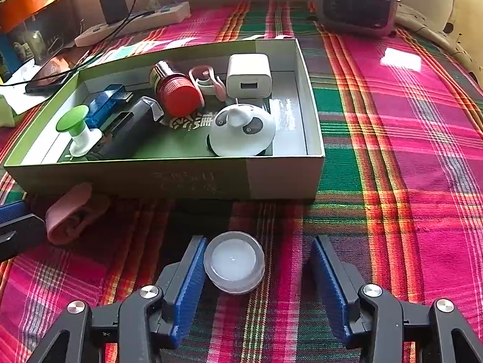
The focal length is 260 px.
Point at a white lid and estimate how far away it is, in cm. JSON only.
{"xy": [234, 263], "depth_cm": 10.9}
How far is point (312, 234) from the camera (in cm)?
13.2
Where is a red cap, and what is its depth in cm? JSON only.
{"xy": [181, 97], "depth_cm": 18.1}
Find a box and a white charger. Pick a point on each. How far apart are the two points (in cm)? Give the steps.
Box: pixel (290, 173), depth: about 12.8 cm
White charger: pixel (248, 73), depth: about 17.5 cm
Offset across the image: about 7.6 cm
Depth offset = 17.5 - 12.8 = 4.7 cm
Total distance = sqrt(offset across the image^2 + depth offset^2) = sqrt(7.6^2 + 4.7^2) = 8.9 cm
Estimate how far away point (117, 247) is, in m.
0.132
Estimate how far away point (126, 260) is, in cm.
12.7
